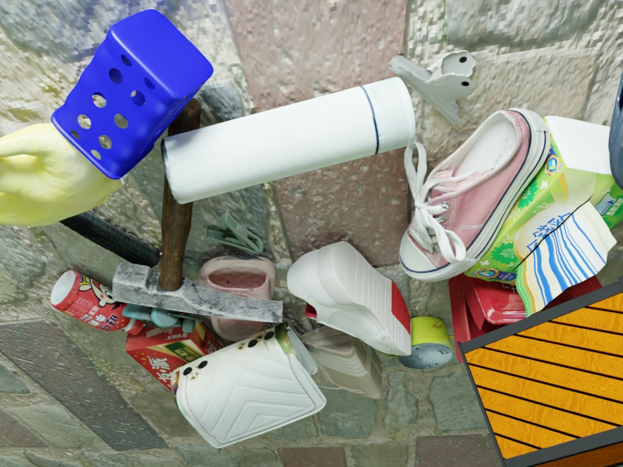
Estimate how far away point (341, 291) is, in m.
0.770
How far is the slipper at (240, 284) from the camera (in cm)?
84.0
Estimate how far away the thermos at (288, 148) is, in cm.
55.9
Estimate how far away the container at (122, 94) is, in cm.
52.7
